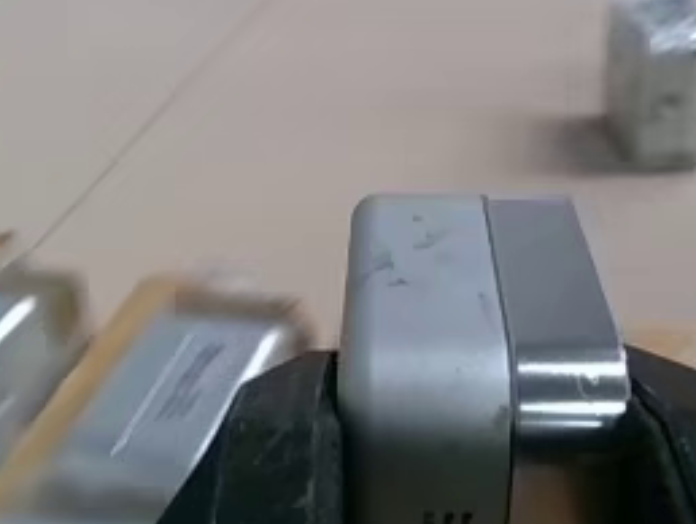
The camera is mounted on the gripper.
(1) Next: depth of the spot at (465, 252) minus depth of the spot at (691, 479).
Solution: 28 mm
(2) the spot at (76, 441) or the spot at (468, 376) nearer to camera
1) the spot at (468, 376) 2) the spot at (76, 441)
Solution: 1)
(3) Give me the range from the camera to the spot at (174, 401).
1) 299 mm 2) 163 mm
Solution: 2)
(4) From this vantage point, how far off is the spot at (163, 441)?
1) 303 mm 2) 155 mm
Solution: 2)
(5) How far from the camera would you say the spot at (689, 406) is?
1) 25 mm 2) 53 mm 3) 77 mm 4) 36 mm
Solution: 3)
